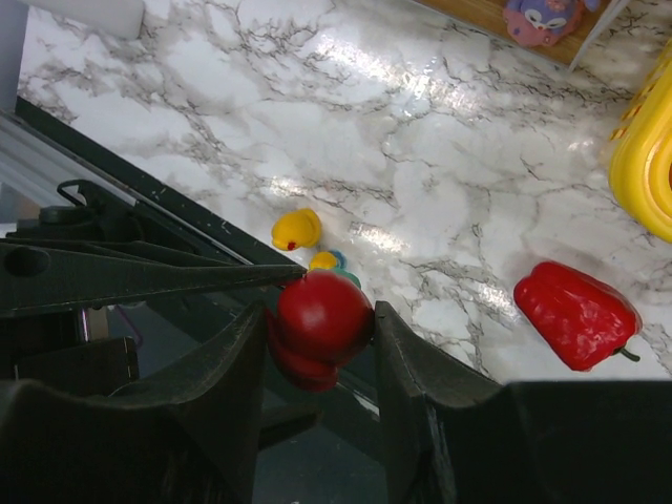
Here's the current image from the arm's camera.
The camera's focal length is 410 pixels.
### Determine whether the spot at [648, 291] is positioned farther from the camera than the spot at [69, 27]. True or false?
false

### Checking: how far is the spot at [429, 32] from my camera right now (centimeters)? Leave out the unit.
36.7

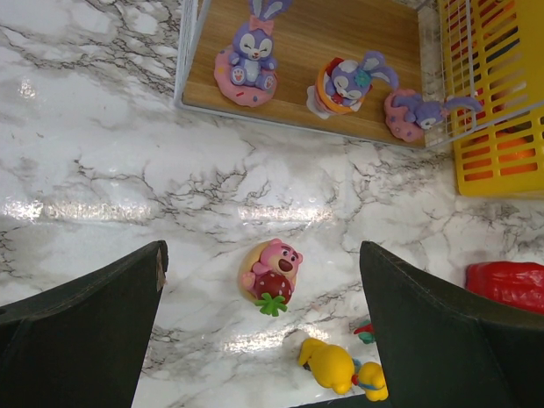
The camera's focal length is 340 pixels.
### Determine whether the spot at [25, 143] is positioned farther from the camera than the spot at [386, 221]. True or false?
false

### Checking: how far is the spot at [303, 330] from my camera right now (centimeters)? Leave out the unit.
33.9

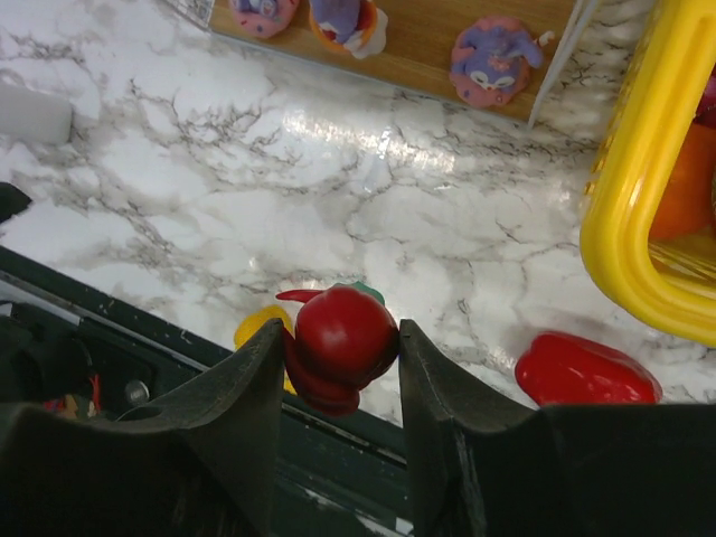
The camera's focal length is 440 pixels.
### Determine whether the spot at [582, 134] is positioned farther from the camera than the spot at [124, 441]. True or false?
true

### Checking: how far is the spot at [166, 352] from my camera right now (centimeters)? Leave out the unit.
46.4

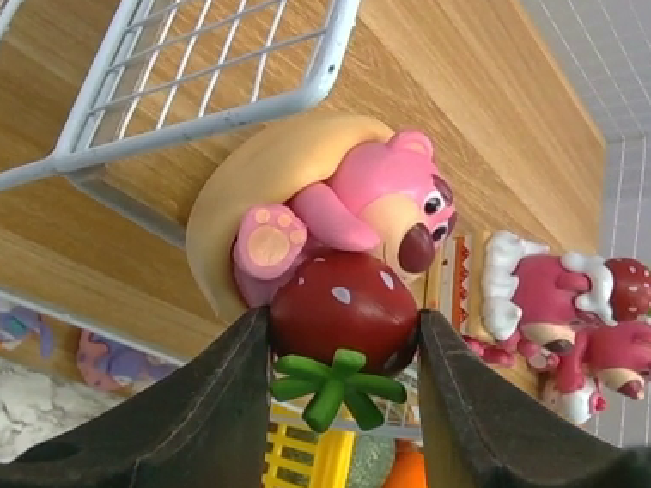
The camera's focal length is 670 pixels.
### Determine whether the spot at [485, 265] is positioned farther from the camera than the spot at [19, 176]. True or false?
true

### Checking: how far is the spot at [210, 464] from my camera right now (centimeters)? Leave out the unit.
9.1

